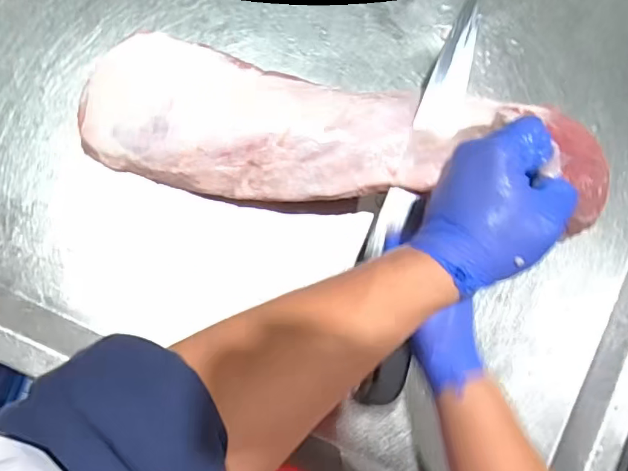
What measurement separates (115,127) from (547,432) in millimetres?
491

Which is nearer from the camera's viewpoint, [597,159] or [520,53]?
[597,159]

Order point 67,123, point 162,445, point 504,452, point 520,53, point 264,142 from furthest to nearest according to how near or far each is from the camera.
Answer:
point 520,53
point 67,123
point 264,142
point 504,452
point 162,445

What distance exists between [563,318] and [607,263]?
74mm

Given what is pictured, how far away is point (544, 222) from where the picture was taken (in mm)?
285

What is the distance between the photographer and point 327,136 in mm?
398

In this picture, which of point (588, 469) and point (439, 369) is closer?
point (439, 369)

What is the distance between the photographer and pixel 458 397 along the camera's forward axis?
1.134 feet

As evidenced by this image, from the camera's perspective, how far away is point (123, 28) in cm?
46.0

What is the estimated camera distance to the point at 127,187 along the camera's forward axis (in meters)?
0.453

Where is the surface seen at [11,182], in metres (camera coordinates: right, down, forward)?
(-0.273, -0.048, 0.431)

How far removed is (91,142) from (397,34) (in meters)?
0.315

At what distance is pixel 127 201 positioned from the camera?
454 mm

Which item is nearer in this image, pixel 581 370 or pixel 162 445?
pixel 162 445

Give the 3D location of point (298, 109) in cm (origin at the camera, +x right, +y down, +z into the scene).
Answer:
(-1.3, -10.6, 40.1)

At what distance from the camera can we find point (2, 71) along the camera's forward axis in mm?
444

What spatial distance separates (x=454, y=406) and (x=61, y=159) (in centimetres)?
39.9

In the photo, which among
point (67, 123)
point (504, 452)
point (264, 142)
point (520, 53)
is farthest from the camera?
point (520, 53)

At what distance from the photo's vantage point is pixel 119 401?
0.603 ft

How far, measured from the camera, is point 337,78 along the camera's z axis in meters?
0.478

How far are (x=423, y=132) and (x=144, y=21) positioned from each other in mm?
289

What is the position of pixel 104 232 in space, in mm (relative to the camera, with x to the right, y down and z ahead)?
(-197, -3, 447)
